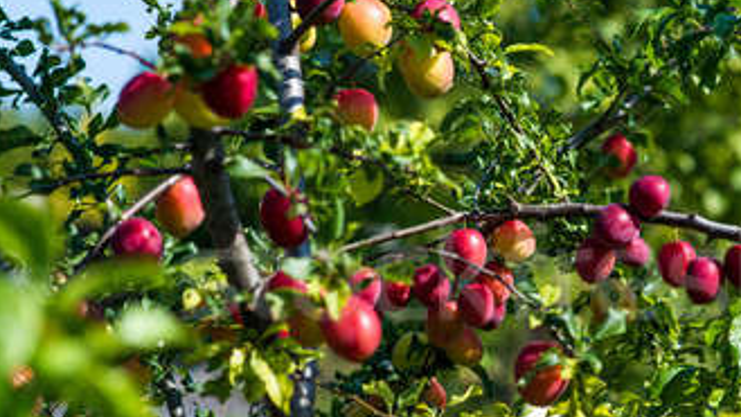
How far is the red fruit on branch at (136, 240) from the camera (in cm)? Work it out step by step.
Edges: (109, 239), (163, 239)
Physical size ≈ 2.9 cm
Size in the image = 163 − 109 = 54 px
Focal length ≈ 4180 px
Distance = focal length × physical size / size in the image = 4180 × 2.9 / 54 = 224.5 cm
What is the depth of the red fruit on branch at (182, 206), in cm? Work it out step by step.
Edges: (170, 184), (195, 231)
Physical size ≈ 2.9 cm
Size in the image = √((195 − 170)² + (231 − 184)²) = 53 px
Distance = focal length × physical size / size in the image = 4180 × 2.9 / 53 = 228.7 cm
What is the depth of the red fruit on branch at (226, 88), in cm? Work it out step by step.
Edges: (201, 91), (258, 91)
Physical size ≈ 3.0 cm
Size in the image = 258 − 201 = 57 px
Distance = focal length × physical size / size in the image = 4180 × 3.0 / 57 = 220.0 cm
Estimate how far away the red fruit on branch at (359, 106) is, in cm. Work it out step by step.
Edges: (335, 109), (379, 109)
Physical size ≈ 2.5 cm
Size in the image = 379 − 335 = 44 px
Distance = focal length × physical size / size in the image = 4180 × 2.5 / 44 = 237.5 cm
